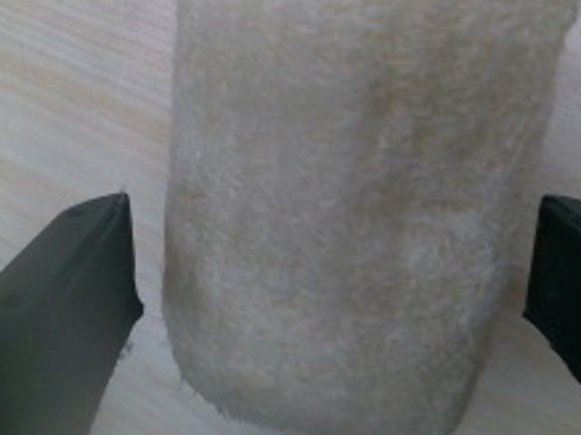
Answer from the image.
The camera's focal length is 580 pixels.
Where along the depth axis is the fuzzy cream roller at x=362, y=179, counting from the camera? Answer: 88 mm
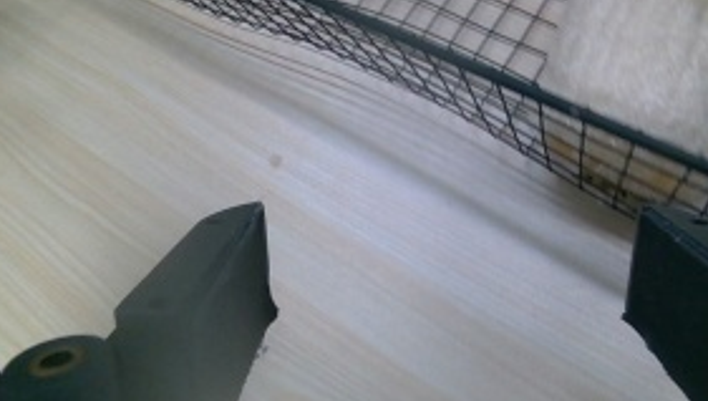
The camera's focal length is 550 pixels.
Where along the depth axis is the roll at x=676, y=31, counting from the camera? Answer: 138 mm
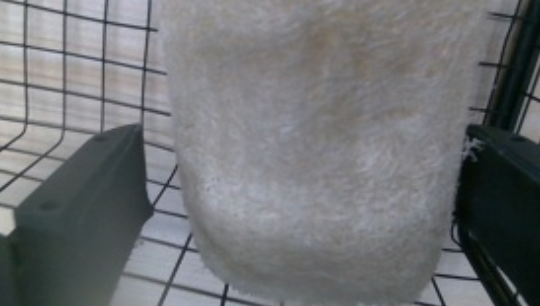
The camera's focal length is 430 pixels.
Where along the depth axis is the spot at pixel x=290, y=77, counting from the camera? Answer: 60 mm
